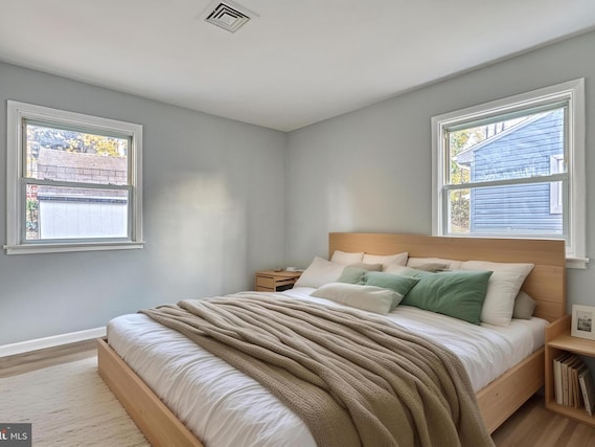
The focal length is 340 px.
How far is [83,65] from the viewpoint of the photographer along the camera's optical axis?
2872 mm

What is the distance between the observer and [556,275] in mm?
2431

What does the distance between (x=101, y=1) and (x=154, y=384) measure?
223cm

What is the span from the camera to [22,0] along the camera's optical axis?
6.76 ft

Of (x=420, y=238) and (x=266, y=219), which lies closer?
(x=420, y=238)

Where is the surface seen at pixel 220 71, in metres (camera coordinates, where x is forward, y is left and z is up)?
(3.01, 0.69, 1.34)

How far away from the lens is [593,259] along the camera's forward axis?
7.77 feet

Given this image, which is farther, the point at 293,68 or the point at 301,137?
the point at 301,137

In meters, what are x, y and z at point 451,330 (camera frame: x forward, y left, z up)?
(2.10, -0.94, -0.65)

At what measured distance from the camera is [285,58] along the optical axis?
2.76 meters

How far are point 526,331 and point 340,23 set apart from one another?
92.9 inches

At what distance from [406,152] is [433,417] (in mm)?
2624

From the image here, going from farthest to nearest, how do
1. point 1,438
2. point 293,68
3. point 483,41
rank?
point 293,68
point 483,41
point 1,438

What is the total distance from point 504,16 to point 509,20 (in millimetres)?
74

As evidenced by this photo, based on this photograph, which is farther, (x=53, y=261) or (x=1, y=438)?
(x=53, y=261)

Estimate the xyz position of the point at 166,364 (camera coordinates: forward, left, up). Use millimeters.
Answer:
(1653, 638, -689)

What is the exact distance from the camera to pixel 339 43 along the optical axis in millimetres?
2529

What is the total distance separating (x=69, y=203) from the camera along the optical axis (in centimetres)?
322

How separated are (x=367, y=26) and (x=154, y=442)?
2.75 metres

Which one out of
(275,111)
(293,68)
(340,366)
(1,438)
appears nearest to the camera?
(340,366)

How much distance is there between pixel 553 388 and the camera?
7.26ft

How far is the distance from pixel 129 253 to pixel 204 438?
2.67 metres

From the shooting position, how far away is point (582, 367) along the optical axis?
7.30 feet
